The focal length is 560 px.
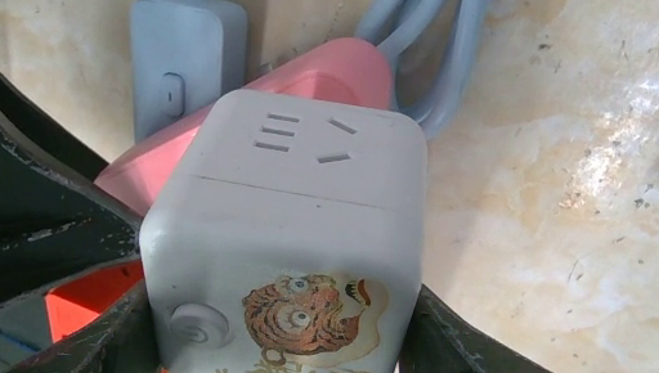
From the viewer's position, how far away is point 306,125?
0.425 ft

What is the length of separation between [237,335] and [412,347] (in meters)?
0.037

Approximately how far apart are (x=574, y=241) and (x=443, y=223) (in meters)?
0.055

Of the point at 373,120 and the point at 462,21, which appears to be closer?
the point at 373,120

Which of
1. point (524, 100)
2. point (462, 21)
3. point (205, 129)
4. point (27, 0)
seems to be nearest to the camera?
point (205, 129)

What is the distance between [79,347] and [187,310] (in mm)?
25

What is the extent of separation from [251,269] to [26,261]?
128 millimetres

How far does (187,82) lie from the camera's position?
23.1cm

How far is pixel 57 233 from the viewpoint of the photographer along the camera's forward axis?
19.5 centimetres

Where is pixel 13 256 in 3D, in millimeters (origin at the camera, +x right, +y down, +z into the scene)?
(-110, 24, 187)

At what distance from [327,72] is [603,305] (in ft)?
0.549

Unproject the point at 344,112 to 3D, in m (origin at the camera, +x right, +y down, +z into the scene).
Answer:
(0.003, -0.018, 0.134)

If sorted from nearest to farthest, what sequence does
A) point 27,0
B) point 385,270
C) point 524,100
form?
point 385,270, point 524,100, point 27,0

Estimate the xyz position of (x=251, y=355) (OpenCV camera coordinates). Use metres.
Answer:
(-0.017, 0.037, 0.119)

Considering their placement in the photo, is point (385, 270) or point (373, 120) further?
point (373, 120)

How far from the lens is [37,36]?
0.937ft

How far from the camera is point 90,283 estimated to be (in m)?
0.239

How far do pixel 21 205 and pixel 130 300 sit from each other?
90mm

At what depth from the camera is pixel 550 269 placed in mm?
248

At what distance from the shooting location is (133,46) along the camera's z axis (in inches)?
9.20

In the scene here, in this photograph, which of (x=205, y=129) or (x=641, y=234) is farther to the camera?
(x=641, y=234)

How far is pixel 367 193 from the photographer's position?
0.373 ft

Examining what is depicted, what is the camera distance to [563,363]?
0.871ft
